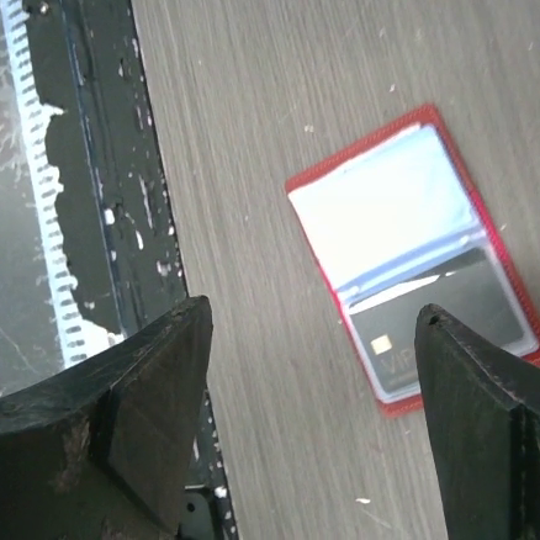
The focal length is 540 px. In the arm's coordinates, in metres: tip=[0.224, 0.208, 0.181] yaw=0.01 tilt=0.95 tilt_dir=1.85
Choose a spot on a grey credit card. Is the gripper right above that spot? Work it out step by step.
Grey credit card: pixel (460, 286)
Where the gripper would land: (416, 288)
Error right in the picture: about 0.024 m
Error up in the picture: about 0.002 m
Picture right, in the arm's axes = (cos(yaw), sin(yaw)) = (cos(0.01), sin(0.01)) = (1.000, 0.010)
Picture up, in the arm's axes = (-sin(yaw), cos(yaw)) = (-0.010, 1.000)
Move = error right * picture right + error up * picture up = 0.024 * (1.000, 0.010) + 0.002 * (-0.010, 1.000) = (0.024, 0.002) m
Goal = tip + move = (0.224, 0.208) + (0.024, 0.002) = (0.248, 0.210) m
Distance to move = sqrt(0.024^2 + 0.002^2) = 0.024 m
Lined up (within 0.02 m)? 0.024 >= 0.02, so no
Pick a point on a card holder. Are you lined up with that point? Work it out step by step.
Card holder: pixel (398, 226)
Where the gripper would land: (416, 288)
Error right in the picture: about -0.011 m
Error up in the picture: about 0.036 m
Picture right, in the arm's axes = (cos(yaw), sin(yaw)) = (cos(0.01), sin(0.01)) = (1.000, 0.010)
Picture up, in the arm's axes = (-sin(yaw), cos(yaw)) = (-0.010, 1.000)
Move = error right * picture right + error up * picture up = -0.011 * (1.000, 0.010) + 0.036 * (-0.010, 1.000) = (-0.011, 0.036) m
Goal = tip + move = (0.224, 0.208) + (-0.011, 0.036) = (0.213, 0.244) m
Distance to move = sqrt((-0.011)^2 + 0.036^2) = 0.038 m
Lined up (within 0.02 m)? 0.038 >= 0.02, so no
